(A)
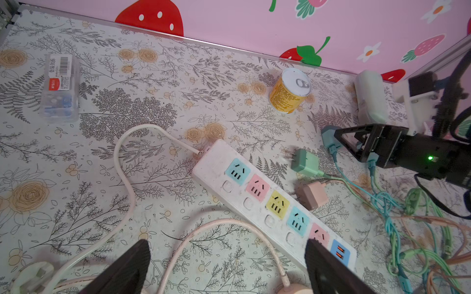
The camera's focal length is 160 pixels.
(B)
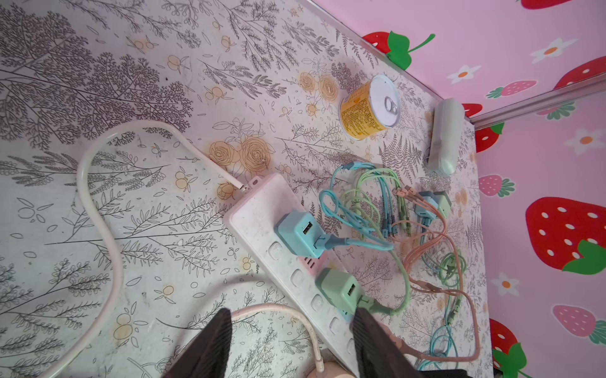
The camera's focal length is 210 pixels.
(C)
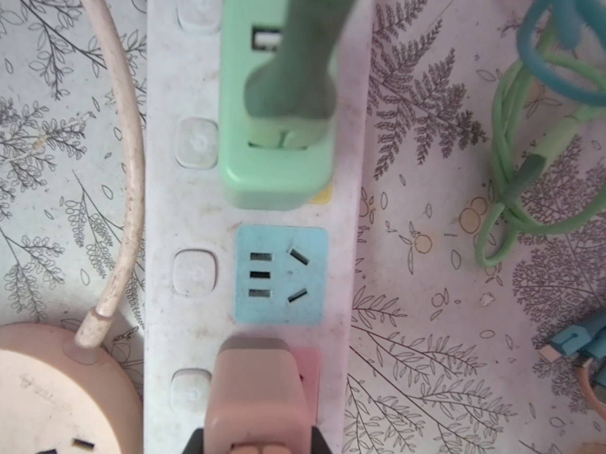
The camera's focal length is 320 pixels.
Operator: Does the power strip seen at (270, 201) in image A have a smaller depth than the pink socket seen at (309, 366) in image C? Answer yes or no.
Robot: no
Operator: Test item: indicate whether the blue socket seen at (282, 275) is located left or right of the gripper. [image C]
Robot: right
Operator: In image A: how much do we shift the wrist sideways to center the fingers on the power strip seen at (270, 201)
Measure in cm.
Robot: 7.2 to the right
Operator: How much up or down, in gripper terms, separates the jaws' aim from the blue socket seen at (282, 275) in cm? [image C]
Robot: 3.1 up
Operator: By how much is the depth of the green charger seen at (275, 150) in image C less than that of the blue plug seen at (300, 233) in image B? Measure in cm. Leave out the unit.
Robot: 13.0
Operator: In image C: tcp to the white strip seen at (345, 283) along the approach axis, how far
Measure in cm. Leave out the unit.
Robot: 4.2
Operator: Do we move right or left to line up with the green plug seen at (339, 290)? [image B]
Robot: right
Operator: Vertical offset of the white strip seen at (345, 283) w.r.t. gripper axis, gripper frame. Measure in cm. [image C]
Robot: 2.8 up
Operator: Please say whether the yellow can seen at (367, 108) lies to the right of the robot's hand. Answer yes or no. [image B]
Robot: yes
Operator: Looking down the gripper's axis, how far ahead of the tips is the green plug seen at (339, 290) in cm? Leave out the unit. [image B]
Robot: 9.7
